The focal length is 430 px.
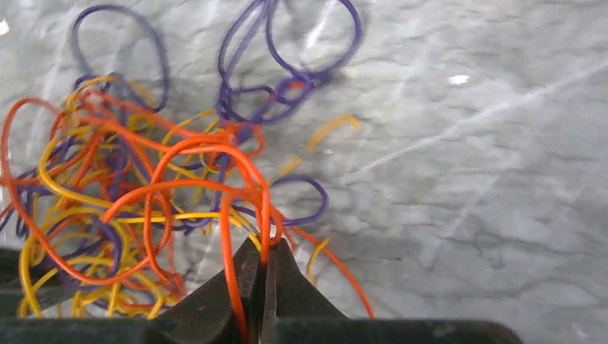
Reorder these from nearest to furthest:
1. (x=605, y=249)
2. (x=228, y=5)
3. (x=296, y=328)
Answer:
(x=296, y=328) < (x=605, y=249) < (x=228, y=5)

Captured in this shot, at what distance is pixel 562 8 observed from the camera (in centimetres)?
12.6

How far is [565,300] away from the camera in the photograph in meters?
0.137

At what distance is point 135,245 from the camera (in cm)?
17.5

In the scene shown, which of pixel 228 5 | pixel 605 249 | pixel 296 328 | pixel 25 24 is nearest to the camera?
pixel 296 328

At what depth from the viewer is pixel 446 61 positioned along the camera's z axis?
137 mm

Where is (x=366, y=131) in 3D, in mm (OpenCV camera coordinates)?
(21, -14, 148)

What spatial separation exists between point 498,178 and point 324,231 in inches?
2.41

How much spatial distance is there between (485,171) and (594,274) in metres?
0.045

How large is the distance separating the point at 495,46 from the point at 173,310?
0.383 ft

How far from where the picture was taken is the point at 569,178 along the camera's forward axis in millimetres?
131

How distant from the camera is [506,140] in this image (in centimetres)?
13.5

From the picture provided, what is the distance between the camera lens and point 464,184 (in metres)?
0.141

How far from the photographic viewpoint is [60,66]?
187 mm

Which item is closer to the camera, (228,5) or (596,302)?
(596,302)

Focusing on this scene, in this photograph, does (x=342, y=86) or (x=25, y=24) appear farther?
(x=25, y=24)

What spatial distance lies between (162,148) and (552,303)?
0.142 meters

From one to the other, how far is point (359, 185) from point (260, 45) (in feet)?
0.202

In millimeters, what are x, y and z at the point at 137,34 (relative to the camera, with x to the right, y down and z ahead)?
(-68, -55, 172)

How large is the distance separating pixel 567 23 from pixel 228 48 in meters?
0.108

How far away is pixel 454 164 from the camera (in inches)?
5.55

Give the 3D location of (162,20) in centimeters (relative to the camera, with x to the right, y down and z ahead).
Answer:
(-5.6, -5.9, 16.7)

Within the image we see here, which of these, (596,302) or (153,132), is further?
(153,132)
